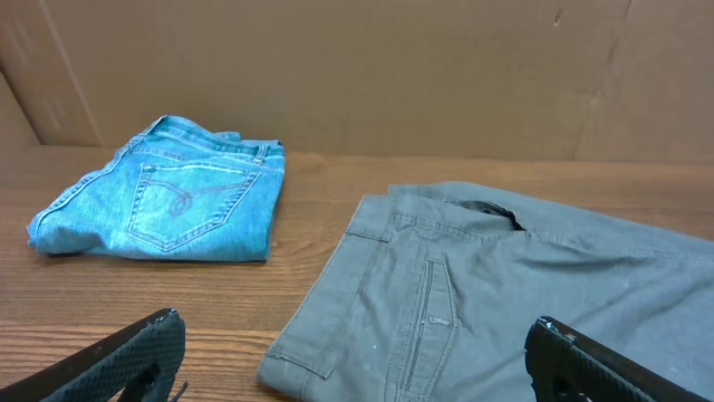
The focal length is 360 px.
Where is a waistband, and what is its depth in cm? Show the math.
Position in the image: (174, 126)
Edges: (153, 123), (283, 154)
Size in pixels = √((283 − 153)² + (154 − 123)²) = 134 px
Physical size ≈ 19.4 cm
Depth = focal length × physical size ÷ size in pixels = 360 × 19.4 ÷ 134 = 52.1 cm
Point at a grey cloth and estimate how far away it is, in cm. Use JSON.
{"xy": [464, 258], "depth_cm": 38.1}
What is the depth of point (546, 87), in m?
0.562
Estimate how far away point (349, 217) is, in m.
0.453
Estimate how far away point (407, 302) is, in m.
0.331
